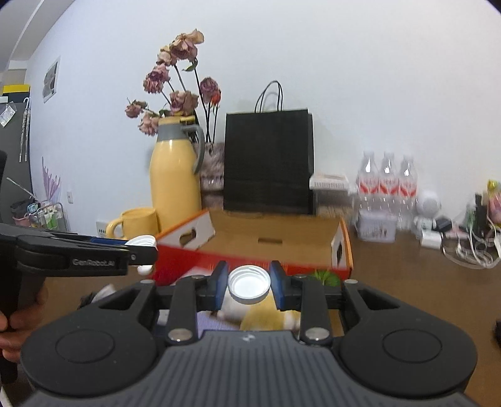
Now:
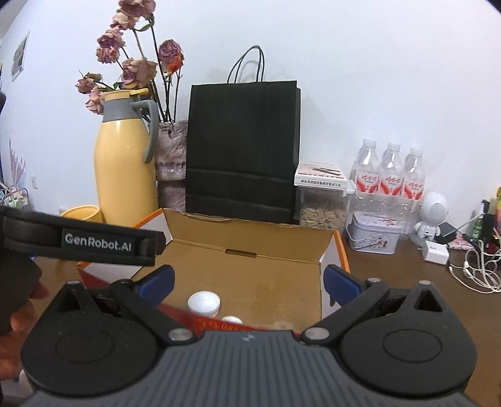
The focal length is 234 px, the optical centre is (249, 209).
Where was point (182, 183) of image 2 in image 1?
[221, 192]
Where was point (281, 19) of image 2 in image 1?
[293, 56]
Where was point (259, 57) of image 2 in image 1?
[278, 90]
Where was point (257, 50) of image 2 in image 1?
[276, 84]
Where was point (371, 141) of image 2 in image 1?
[370, 152]
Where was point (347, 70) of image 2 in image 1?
[348, 95]
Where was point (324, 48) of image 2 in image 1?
[329, 79]
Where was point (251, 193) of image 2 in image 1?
[277, 198]
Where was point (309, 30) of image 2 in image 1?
[316, 64]
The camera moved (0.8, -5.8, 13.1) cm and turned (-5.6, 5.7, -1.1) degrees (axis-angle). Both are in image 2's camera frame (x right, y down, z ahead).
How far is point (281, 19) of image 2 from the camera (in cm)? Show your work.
Match in image 1: (293, 56)
Lens distortion: too large to triangulate
Estimated depth ≈ 44.5 cm
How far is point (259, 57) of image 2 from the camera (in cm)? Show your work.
Match in image 1: (278, 90)
Lens distortion: too large to triangulate
Estimated depth ≈ 48.7 cm
